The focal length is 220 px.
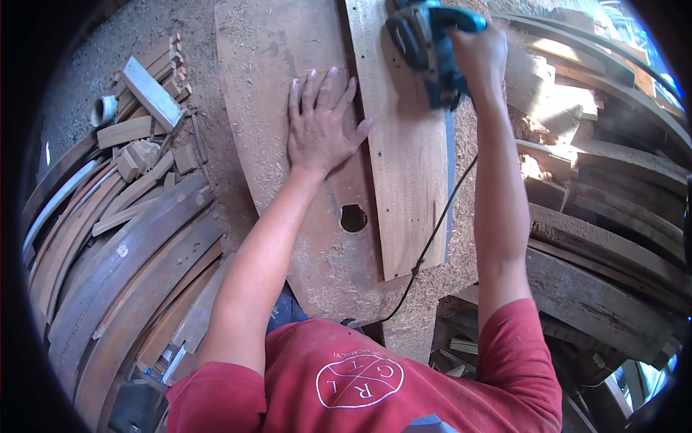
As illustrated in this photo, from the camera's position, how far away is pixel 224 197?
3.211 feet

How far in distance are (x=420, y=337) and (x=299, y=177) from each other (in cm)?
73.3

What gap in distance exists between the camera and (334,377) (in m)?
0.22

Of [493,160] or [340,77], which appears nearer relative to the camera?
[493,160]

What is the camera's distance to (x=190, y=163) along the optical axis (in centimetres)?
84.3

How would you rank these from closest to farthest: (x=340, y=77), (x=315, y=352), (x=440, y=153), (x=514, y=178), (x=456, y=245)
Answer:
1. (x=514, y=178)
2. (x=315, y=352)
3. (x=340, y=77)
4. (x=440, y=153)
5. (x=456, y=245)

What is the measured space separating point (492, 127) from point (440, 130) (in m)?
0.18

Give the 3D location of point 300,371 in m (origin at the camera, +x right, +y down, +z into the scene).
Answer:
(-0.078, 0.182, 0.226)

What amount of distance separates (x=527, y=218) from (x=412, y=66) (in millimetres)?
304

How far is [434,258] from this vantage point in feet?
1.76

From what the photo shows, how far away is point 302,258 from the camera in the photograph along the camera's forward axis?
0.48m

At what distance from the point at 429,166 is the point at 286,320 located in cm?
48.6

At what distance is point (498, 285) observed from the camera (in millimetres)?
255

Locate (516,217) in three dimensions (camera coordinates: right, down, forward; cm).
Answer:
(20.6, -1.1, 24.6)

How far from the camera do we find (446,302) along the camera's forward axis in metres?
1.31

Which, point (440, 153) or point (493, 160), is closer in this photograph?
point (493, 160)

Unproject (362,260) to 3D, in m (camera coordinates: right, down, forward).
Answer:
(0.001, 0.083, 0.515)

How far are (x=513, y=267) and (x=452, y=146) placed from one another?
0.28 metres

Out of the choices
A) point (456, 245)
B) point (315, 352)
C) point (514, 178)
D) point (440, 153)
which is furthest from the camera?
point (456, 245)

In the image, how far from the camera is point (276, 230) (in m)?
0.29

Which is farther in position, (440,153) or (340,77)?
(440,153)

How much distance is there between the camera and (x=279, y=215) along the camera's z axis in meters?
0.30

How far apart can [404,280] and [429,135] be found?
370mm
